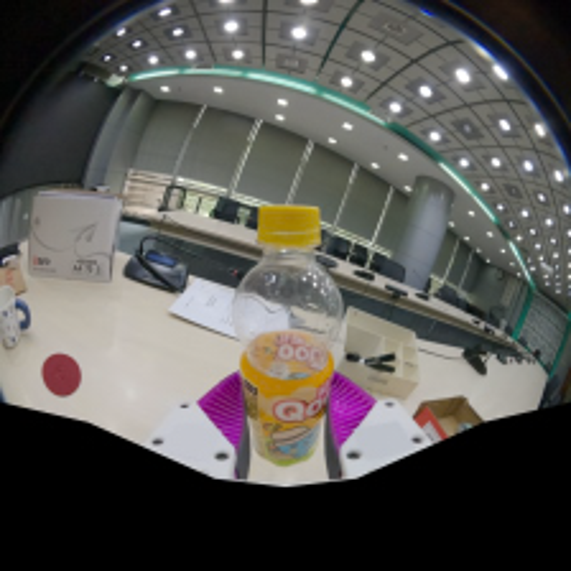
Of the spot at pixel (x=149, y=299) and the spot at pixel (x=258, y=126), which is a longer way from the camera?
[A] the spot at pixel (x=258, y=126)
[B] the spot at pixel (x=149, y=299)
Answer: [A] the spot at pixel (x=258, y=126)
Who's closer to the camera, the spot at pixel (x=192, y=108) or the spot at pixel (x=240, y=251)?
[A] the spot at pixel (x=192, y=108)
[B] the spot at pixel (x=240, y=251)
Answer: [B] the spot at pixel (x=240, y=251)
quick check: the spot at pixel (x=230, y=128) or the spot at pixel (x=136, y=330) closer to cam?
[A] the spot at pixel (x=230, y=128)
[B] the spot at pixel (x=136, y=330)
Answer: [B] the spot at pixel (x=136, y=330)
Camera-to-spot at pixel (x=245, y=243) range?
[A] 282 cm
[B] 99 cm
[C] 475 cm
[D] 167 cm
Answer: [D] 167 cm
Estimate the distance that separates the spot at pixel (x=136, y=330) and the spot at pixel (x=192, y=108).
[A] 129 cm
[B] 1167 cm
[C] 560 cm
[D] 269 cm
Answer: [C] 560 cm
